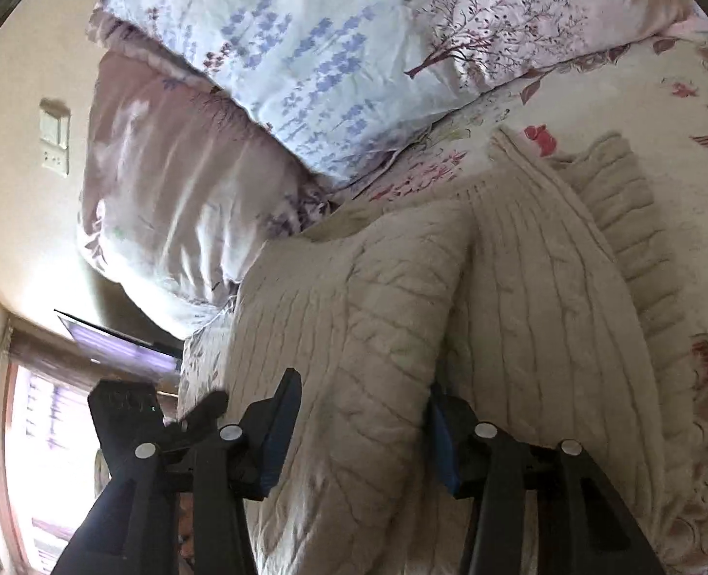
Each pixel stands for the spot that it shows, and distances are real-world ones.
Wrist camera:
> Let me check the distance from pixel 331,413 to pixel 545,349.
approx. 8.4 centimeters
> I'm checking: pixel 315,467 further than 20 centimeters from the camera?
nope
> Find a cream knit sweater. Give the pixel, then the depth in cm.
528,294, 10.6 centimeters
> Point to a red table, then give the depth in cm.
not in this picture
